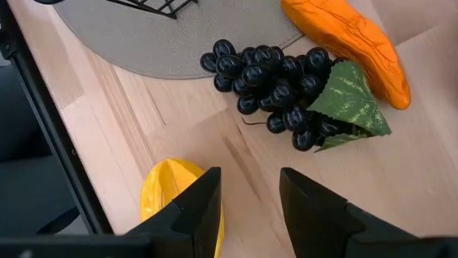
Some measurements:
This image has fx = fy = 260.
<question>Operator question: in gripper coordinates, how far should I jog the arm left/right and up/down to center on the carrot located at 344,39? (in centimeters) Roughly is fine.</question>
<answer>You'd move 7cm to the right and 5cm up.</answer>
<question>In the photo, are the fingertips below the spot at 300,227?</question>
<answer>No.</answer>
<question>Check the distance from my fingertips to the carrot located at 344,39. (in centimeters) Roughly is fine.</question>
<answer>It measures 14cm.</answer>
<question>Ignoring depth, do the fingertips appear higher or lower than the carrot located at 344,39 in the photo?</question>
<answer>The fingertips are lower in the photo.</answer>
